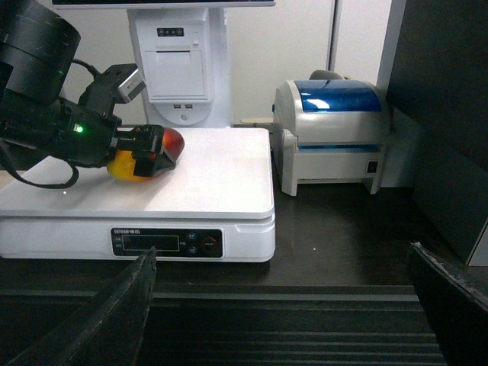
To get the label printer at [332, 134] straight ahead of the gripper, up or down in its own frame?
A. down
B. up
A
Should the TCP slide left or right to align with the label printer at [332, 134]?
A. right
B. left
A
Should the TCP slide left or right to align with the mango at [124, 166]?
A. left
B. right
A
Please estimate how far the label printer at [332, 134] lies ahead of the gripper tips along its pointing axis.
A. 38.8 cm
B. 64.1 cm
A
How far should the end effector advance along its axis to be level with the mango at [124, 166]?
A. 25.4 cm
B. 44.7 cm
A
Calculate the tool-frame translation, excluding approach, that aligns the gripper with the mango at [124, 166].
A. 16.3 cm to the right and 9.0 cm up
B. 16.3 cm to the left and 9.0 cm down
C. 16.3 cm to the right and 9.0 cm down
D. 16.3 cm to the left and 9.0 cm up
B
